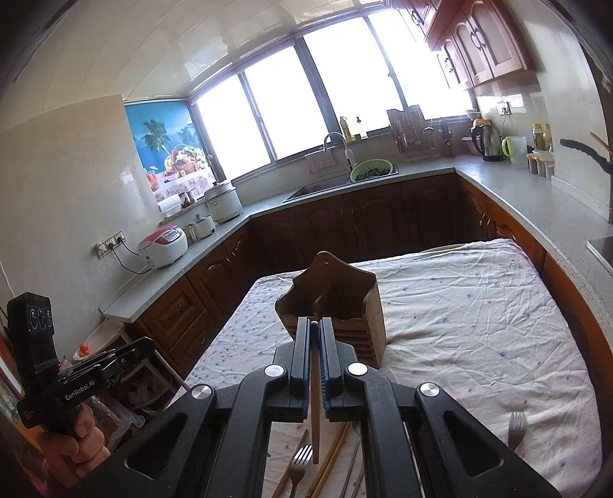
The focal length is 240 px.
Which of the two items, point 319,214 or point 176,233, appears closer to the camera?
point 176,233

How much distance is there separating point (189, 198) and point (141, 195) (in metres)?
0.494

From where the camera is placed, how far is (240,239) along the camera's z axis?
5.110 ft

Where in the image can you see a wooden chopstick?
[315,398]

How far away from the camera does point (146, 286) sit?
1.062 metres

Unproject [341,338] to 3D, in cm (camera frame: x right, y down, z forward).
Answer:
(4.3, 11.1, 33.3)

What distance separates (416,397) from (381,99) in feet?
7.029

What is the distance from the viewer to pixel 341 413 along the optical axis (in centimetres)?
6.6

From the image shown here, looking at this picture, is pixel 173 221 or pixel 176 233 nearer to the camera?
pixel 176 233

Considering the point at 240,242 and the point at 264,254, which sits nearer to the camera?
the point at 240,242

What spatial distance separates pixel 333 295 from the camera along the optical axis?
352 mm

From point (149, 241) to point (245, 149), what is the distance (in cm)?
148.6

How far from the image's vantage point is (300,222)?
1571mm

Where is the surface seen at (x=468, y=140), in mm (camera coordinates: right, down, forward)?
(1070, -840, 1185)

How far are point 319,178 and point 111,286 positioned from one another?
70.41 inches

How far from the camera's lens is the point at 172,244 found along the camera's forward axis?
121.0cm

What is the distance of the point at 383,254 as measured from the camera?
4.964 feet

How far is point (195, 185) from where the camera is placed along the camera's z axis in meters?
2.038
